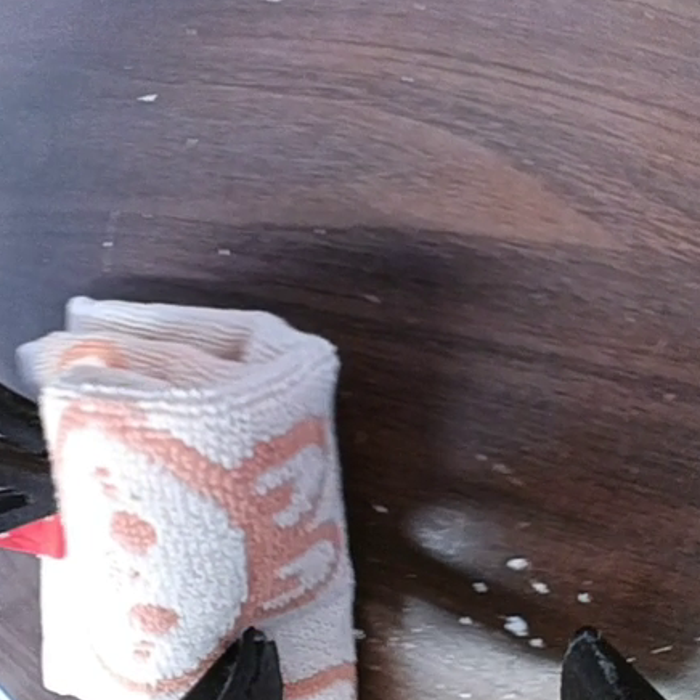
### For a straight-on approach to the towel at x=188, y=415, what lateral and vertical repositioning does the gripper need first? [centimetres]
left: 3.4 centimeters; up: 5.1 centimeters

